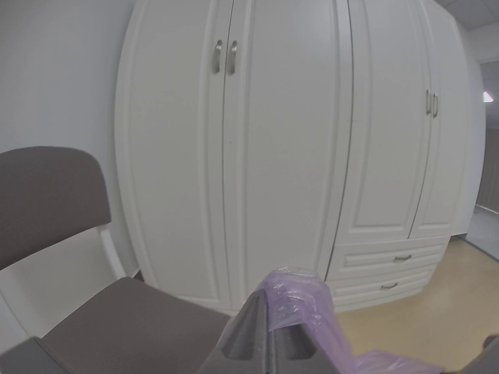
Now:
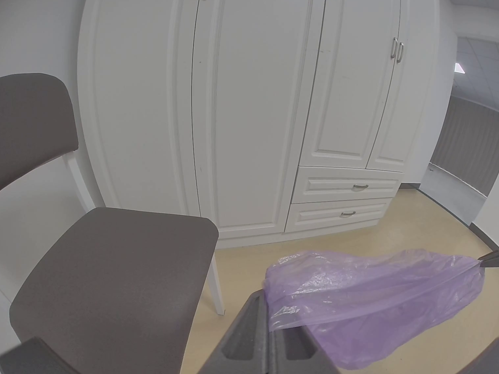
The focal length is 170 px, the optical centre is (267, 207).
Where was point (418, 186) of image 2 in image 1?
[464, 236]
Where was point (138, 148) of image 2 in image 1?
[172, 221]
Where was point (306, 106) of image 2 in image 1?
[341, 182]
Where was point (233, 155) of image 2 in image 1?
[265, 235]
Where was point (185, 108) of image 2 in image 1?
[217, 188]
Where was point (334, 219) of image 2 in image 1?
[373, 293]
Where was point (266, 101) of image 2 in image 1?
[299, 180]
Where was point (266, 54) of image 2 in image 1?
[297, 130]
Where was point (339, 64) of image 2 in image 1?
[374, 132]
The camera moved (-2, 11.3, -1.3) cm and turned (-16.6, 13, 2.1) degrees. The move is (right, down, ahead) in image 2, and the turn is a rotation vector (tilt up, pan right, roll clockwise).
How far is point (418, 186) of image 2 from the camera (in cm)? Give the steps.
In image 1: (464, 236)
Lens distortion: too large to triangulate
Depth by eye ≈ 205.7 cm
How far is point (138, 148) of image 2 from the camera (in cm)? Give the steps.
In image 1: (172, 221)
Lens distortion: too large to triangulate
Depth by eye ≈ 46.3 cm
